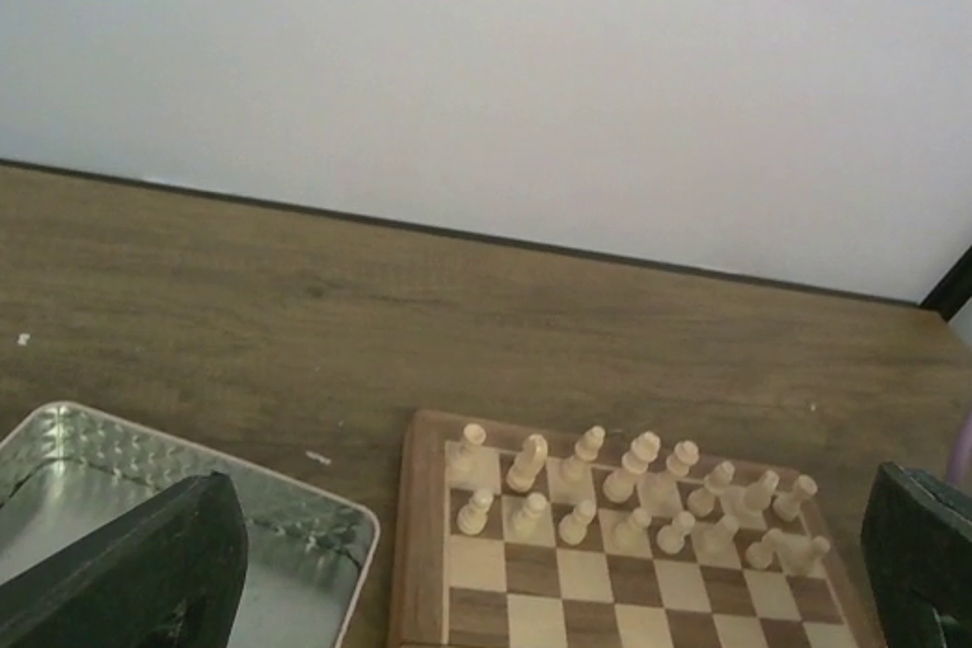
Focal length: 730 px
Give the sideways, vertical and forward/back distances from the fingertips to the board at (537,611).
A. 0.8 centimetres to the left; 25.5 centimetres down; 18.9 centimetres forward B. 0.8 centimetres to the left; 25.5 centimetres up; 18.9 centimetres forward
A. 0.8 centimetres to the left; 25.5 centimetres down; 18.9 centimetres forward
How much do the fingers need to go left or right to get in line with the shallow metal tin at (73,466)?
A. 24.1 centimetres to the left B. 24.1 centimetres to the right
A. 24.1 centimetres to the left
Determine the axial distance between the fingertips and the shallow metal tin.
A. 21.2 centimetres B. 12.8 centimetres
A. 21.2 centimetres
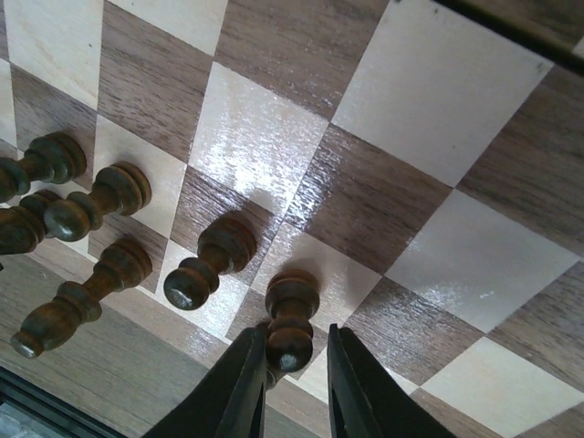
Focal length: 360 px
Give the sideways, vertical and forward/back distances from the fingertips to the dark pawn at (53,159).
A. 7.2 centimetres to the left; 4.4 centimetres down; 2.9 centimetres forward B. 7.2 centimetres to the right; 4.4 centimetres up; 2.9 centimetres forward C. 7.2 centimetres to the right; 4.4 centimetres down; 2.9 centimetres forward D. 7.2 centimetres to the left; 4.4 centimetres up; 2.9 centimetres forward
D. 7.2 centimetres to the left; 4.4 centimetres up; 2.9 centimetres forward
